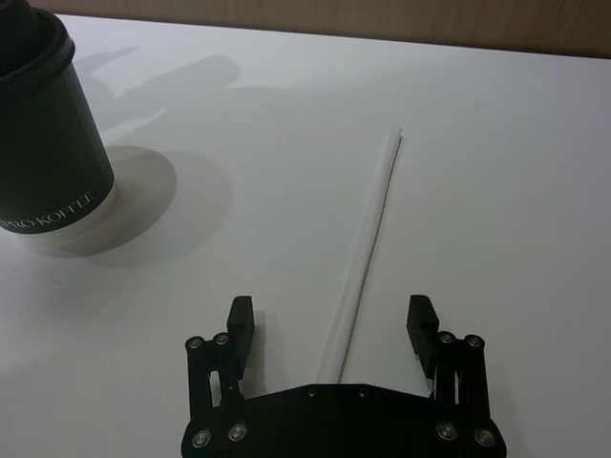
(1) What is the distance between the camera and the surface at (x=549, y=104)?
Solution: That's 29.6 cm.
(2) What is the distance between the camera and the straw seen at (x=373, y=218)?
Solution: That's 22.3 cm.
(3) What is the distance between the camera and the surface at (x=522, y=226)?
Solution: That's 22.1 cm.
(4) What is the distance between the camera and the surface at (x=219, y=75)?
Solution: That's 32.0 cm.
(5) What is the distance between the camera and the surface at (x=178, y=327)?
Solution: That's 18.0 cm.
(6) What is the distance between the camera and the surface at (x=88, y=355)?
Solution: That's 17.1 cm.
